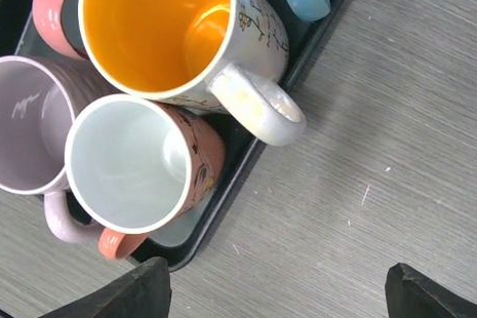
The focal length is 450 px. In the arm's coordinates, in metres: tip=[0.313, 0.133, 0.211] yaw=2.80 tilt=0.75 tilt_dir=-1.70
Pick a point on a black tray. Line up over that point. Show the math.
Black tray: pixel (8, 35)
Where the gripper would land: (331, 202)
Error right in the image ≈ -0.268 m
Error up in the image ≈ 0.135 m
Image right, in the arm's axes = (cos(yaw), sin(yaw)) = (cos(2.80), sin(2.80)) = (-0.942, 0.335)
Image up, in the arm's axes = (-sin(yaw), cos(yaw)) = (-0.335, -0.942)
Move = error right × image right + error up × image up = -0.268 × (-0.942, 0.335) + 0.135 × (-0.335, -0.942) = (0.207, -0.217) m
Target = tip + move = (0.313, 0.133) + (0.207, -0.217) = (0.520, -0.084) m
Length of the move = √(0.207² + (-0.217)²) = 0.300 m
Lined up already (within 0.02 m)? 0.300 ≥ 0.02, so no
